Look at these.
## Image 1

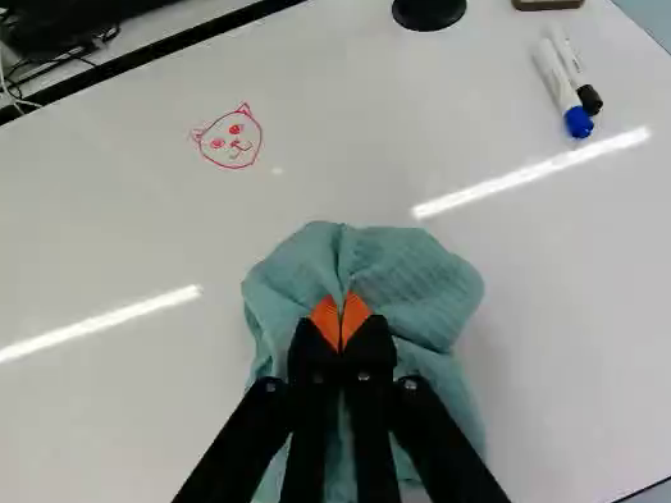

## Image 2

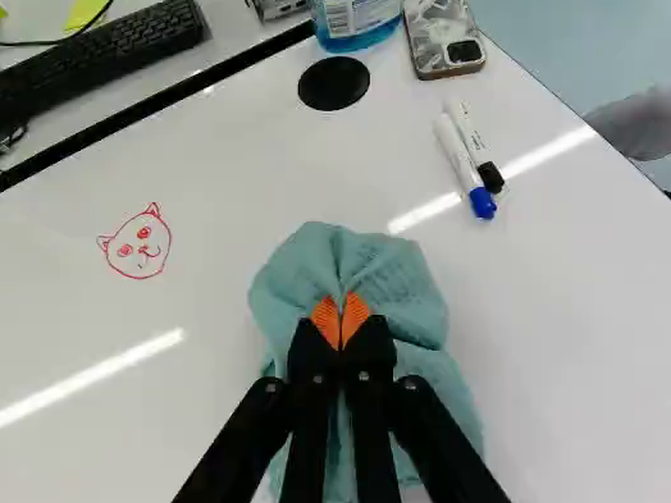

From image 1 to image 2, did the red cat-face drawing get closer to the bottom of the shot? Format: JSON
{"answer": "yes"}
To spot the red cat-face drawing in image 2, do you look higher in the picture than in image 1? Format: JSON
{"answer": "no"}
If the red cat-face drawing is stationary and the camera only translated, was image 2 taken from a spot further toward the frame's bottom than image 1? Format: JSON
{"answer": "no"}
